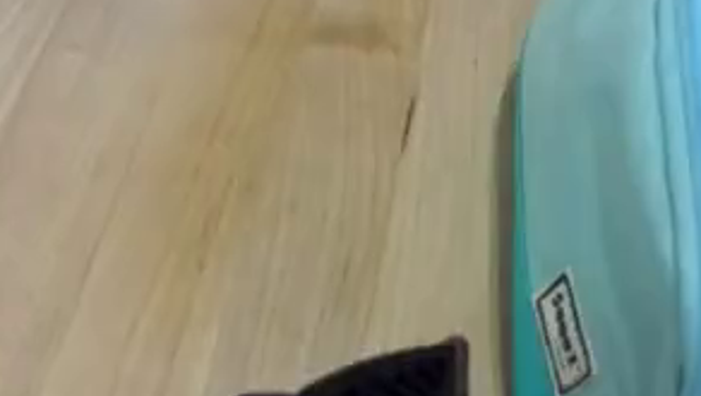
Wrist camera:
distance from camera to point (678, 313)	200 mm
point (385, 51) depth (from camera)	361 mm
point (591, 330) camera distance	230 mm
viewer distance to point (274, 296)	294 mm
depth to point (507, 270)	301 mm
